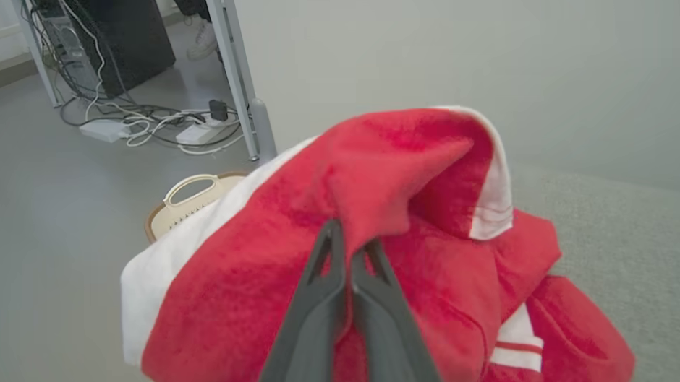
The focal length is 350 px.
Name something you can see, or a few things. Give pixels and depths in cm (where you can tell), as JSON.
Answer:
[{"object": "basket", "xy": [189, 199]}, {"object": "garment", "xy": [400, 217]}, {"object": "dark cabinet", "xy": [109, 29], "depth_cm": 141.4}]

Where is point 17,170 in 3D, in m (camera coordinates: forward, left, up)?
(1.174, 1.056, 0.067)

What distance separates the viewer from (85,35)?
4.424 feet

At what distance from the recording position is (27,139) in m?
1.367

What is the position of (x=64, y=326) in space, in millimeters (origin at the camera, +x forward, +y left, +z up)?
(677, 529, -262)

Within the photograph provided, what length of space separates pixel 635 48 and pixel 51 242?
4.111ft

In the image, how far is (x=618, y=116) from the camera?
0.529 m

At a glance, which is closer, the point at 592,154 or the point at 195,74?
the point at 592,154

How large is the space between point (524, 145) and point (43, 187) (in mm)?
1326

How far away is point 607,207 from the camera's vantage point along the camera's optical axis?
0.916 feet

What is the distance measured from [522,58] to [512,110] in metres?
0.087

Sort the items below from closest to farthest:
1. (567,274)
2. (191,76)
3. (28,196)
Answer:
(567,274) → (28,196) → (191,76)

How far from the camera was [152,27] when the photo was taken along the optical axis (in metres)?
1.563

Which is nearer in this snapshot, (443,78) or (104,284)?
(443,78)

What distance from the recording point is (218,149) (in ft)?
4.294

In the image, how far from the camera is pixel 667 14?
437mm

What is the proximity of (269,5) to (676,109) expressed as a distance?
709mm

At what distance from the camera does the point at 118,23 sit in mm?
1434
